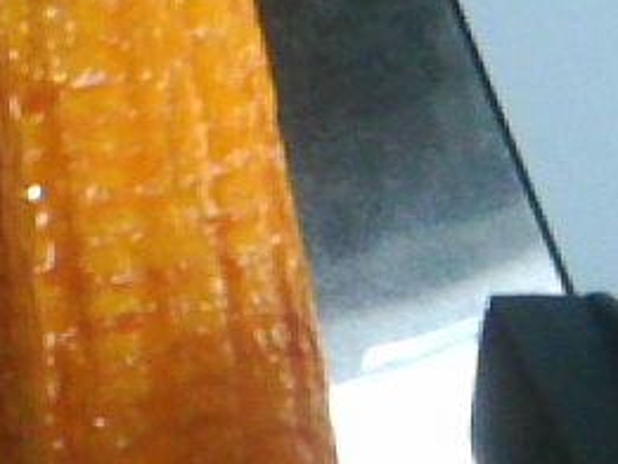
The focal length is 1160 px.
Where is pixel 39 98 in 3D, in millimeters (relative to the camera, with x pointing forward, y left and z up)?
(121, 29, 14)

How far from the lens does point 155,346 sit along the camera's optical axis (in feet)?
0.41

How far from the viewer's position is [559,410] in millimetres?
96

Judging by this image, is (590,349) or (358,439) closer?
(590,349)

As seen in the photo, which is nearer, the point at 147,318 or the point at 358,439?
the point at 147,318

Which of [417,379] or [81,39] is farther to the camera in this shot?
[417,379]

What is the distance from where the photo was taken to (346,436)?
6.99 inches

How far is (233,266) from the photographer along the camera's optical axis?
128 mm

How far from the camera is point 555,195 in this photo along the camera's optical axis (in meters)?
0.24

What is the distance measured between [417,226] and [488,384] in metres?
0.07

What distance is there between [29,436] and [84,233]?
0.02 m

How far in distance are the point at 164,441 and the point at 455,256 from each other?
0.247ft

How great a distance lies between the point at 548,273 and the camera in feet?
0.63

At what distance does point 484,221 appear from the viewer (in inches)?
7.41

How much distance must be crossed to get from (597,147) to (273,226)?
0.13 m

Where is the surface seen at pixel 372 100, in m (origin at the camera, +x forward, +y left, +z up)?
(0.180, -0.010, 0.020)

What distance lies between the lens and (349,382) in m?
0.18

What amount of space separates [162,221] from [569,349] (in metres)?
0.04

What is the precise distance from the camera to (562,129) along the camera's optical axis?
0.24m

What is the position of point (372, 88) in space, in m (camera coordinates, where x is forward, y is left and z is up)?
(0.181, -0.010, 0.022)

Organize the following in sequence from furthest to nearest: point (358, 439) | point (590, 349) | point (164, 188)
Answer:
point (358, 439) > point (164, 188) > point (590, 349)

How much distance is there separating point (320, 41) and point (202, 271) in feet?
0.20

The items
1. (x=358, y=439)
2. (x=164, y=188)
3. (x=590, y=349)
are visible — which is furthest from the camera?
(x=358, y=439)
